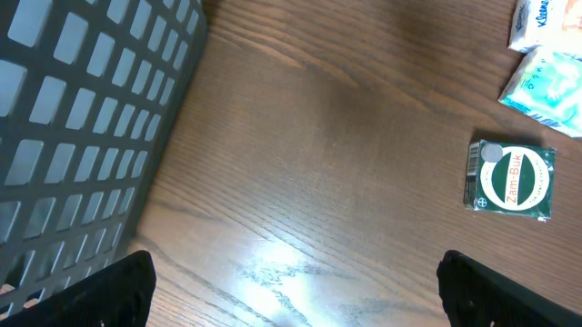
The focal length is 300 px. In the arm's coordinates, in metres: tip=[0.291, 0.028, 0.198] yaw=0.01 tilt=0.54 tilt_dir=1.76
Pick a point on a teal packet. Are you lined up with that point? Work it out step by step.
Teal packet: at (542, 92)
Spot straight below the gripper: (313, 213)
Gap right in the picture ≈ 0.199 m
Gap up in the picture ≈ 0.110 m
Picture right, in the arm's axes = (cos(yaw), sin(yaw)) = (cos(0.01), sin(0.01)) = (1.000, 0.010)
Picture up, in the arm's axes = (-sin(yaw), cos(yaw)) = (-0.010, 1.000)
Move = gap right × picture right + gap up × picture up = 0.199 × (1.000, 0.010) + 0.110 × (-0.010, 1.000) = (0.198, 0.112) m
New position = tip + move = (0.291, 0.028) + (0.198, 0.112) = (0.489, 0.140) m
Distance to move = √(0.198² + 0.112²) = 0.227 m
Lined up (within 0.02 m)? 0.227 ≥ 0.02, so no
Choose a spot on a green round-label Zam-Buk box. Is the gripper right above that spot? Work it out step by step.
Green round-label Zam-Buk box: at (510, 168)
Spot straight below the gripper: (313, 213)
Gap right in the picture ≈ 0.173 m
Gap up in the picture ≈ 0.044 m
Picture right, in the arm's axes = (cos(yaw), sin(yaw)) = (cos(0.01), sin(0.01)) = (1.000, 0.010)
Picture up, in the arm's axes = (-sin(yaw), cos(yaw)) = (-0.010, 1.000)
Move = gap right × picture right + gap up × picture up = 0.173 × (1.000, 0.010) + 0.044 × (-0.010, 1.000) = (0.173, 0.046) m
New position = tip + move = (0.291, 0.028) + (0.173, 0.046) = (0.464, 0.074) m
Distance to move = √(0.173² + 0.046²) = 0.179 m
Lined up (within 0.02 m)? 0.179 ≥ 0.02, so no
